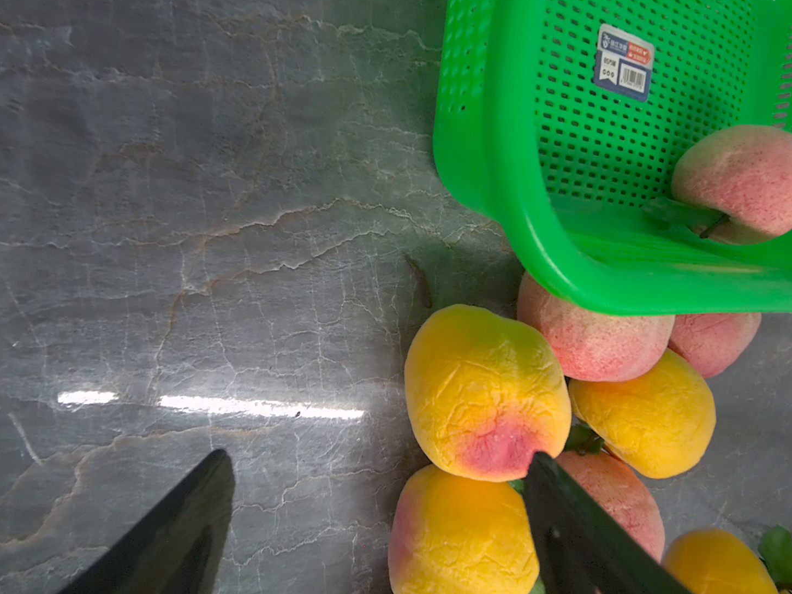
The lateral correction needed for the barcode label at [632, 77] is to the right.
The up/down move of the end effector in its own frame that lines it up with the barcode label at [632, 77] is 3 in up.
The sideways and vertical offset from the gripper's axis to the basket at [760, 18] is 12 in right and 5 in up.
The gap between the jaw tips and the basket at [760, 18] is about 18 in.
